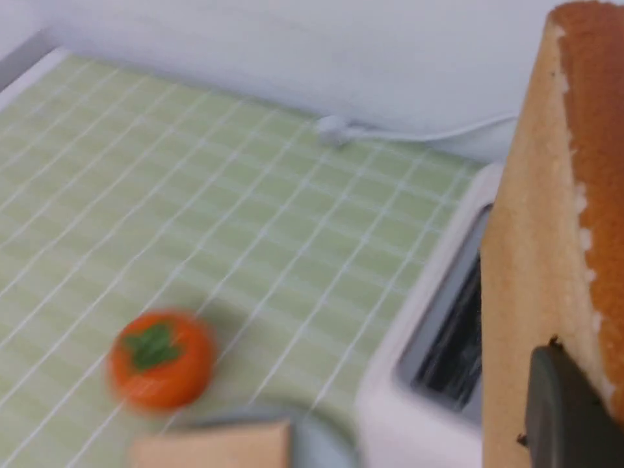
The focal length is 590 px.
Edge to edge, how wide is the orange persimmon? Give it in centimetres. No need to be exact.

Roughly 8 centimetres.

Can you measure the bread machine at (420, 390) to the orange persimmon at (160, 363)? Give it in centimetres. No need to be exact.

Estimated: 24 centimetres.

